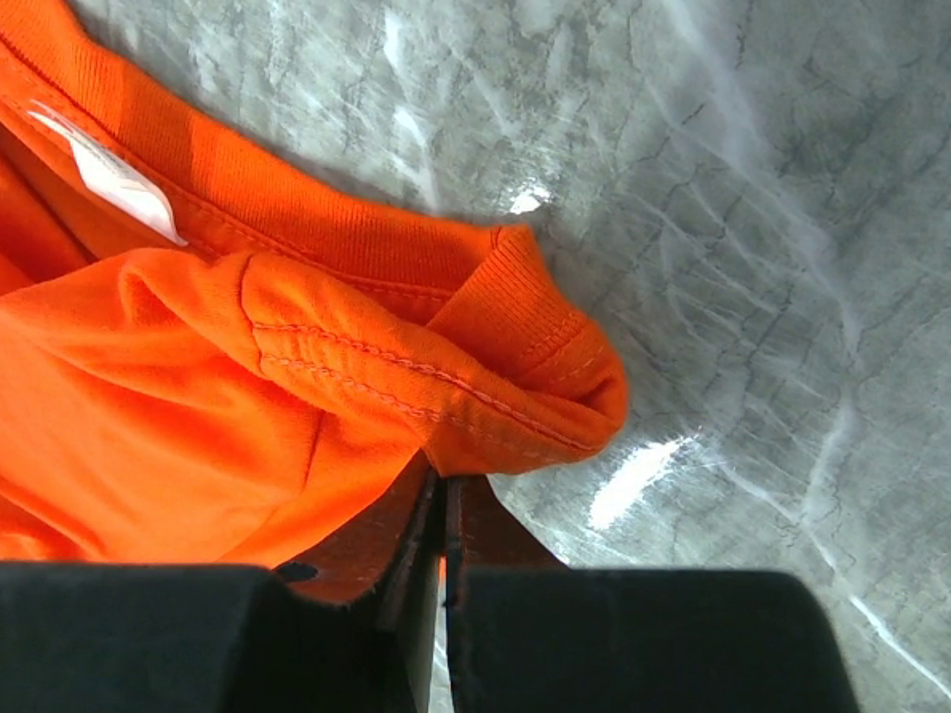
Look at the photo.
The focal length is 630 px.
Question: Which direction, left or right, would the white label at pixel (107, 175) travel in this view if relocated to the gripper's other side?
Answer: right

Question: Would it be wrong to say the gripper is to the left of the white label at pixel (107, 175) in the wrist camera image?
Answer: yes

